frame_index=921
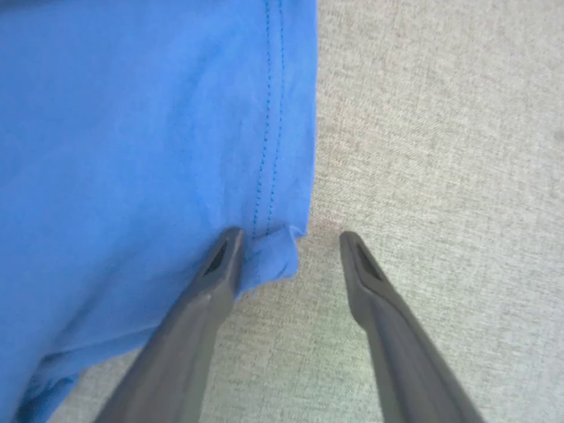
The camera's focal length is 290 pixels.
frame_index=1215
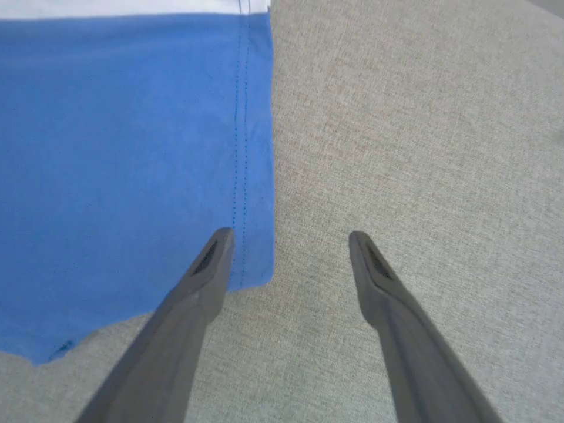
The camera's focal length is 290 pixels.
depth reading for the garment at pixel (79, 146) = 13.4 cm
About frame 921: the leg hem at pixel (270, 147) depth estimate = 10.3 cm
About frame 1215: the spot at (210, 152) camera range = 13.9 cm
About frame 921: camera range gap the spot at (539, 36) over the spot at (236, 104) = 3.0 cm
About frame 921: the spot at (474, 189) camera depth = 11.7 cm
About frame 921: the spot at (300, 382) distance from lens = 10.6 cm
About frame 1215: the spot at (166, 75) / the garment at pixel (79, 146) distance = 5.4 cm
